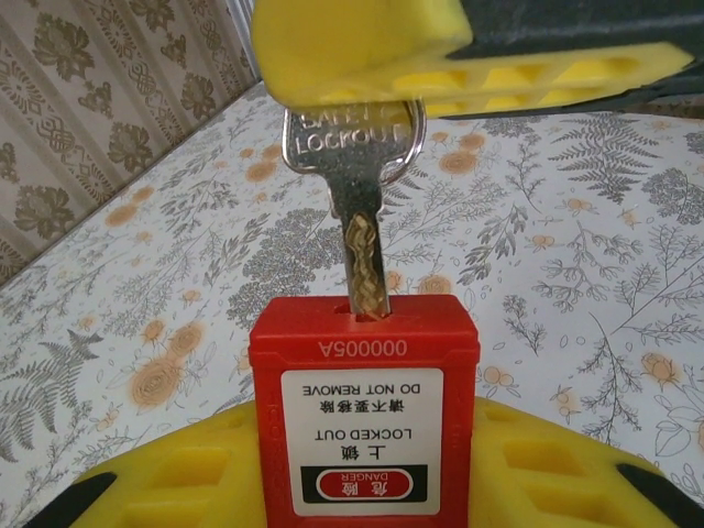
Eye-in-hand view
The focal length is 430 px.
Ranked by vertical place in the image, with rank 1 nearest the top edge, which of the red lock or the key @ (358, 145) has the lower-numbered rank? the key
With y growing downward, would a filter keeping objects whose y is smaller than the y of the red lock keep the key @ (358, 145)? yes
